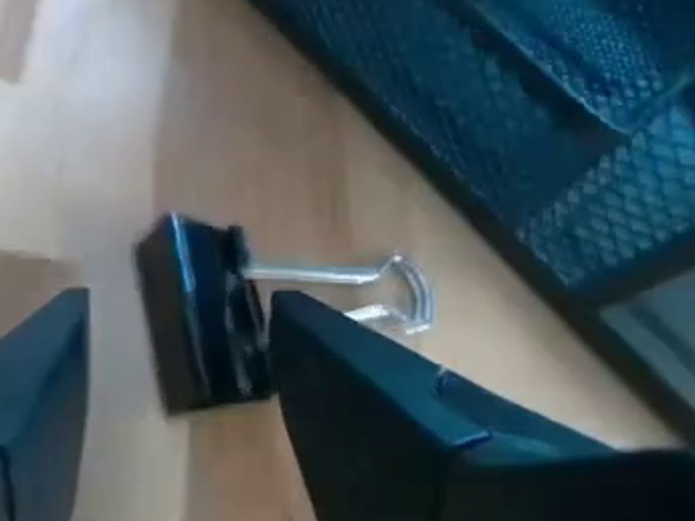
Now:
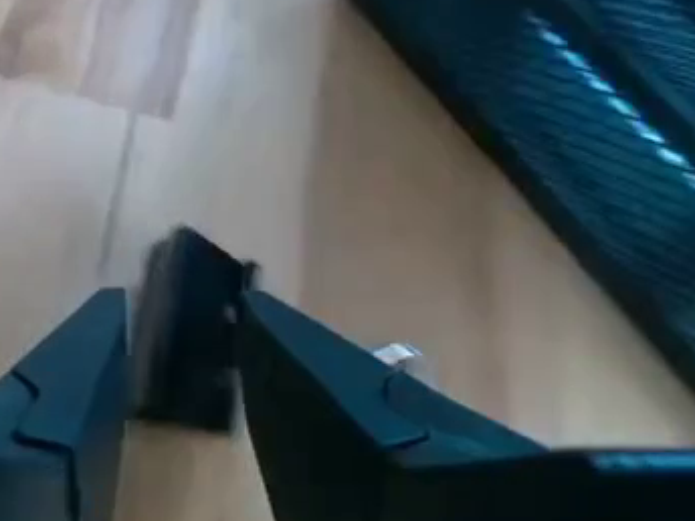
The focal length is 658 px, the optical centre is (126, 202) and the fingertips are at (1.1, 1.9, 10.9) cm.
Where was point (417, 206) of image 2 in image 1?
[271, 144]
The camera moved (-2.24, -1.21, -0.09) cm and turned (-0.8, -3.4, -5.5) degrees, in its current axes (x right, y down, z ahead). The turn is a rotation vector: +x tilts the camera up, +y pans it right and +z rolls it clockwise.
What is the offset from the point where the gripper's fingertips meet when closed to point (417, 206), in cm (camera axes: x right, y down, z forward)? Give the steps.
Match in image 1: (271, 144)
Lens distortion: small
Without the rotation = (271, 144) rotated by (0.8, 3.4, 5.5) degrees = (318, 150)
Parallax in x = 318 − 417 = -99 px
Pixels from centre = 318 − 126 = 192 px
Depth = (focal length × move right − pixels from centre × move ahead) ÷ parallax = (658 × (-2.24) − 192 × (-0.09)) ÷ (-99) = (-1473.92 − (-17.28)) ÷ (-99) = -1456.64 ÷ (-99) = 14.7 cm
Right of the camera = (x − centre x) × depth ÷ focal length = (417 − 126) × 14.7 ÷ 658 = 6.5 cm
Down from the camera = (y − centre y) × depth ÷ focal length = (206 − 202) × 14.7 ÷ 658 = 0.1 cm
Offset = (right, down, depth) − fingertips = (6.5, 0.1, 14.7) − (1.1, 1.9, 10.9) = (5.4, -1.8, 3.8) cm
Between the fingers? no
